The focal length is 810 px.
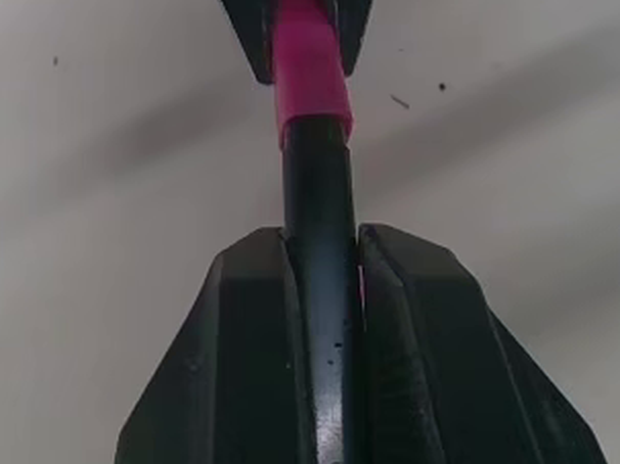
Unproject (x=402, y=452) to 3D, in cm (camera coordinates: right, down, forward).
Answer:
(0.8, 1.9, 7.1)

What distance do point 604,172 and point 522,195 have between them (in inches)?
0.62

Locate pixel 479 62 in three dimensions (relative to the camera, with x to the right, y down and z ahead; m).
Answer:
(0.036, -0.037, 0.176)

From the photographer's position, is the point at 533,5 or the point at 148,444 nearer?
the point at 148,444

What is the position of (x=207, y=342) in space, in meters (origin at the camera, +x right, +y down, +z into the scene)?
(-0.009, 0.010, 0.071)

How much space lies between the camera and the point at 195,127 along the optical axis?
0.20 metres

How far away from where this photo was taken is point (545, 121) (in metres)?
0.17

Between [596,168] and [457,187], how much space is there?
1.05 inches

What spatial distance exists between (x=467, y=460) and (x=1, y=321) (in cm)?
16.2

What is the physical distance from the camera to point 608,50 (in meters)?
0.17

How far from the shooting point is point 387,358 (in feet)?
0.25

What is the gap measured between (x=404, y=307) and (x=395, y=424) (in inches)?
0.41

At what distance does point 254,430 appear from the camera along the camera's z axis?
64 millimetres

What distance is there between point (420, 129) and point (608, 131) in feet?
0.12

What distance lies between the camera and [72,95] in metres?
0.21

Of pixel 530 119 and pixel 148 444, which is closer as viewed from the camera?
pixel 148 444

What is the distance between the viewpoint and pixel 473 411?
2.62 inches

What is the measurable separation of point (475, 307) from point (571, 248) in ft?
0.29

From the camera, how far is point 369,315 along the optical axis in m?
0.09

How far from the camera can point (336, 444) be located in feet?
0.26
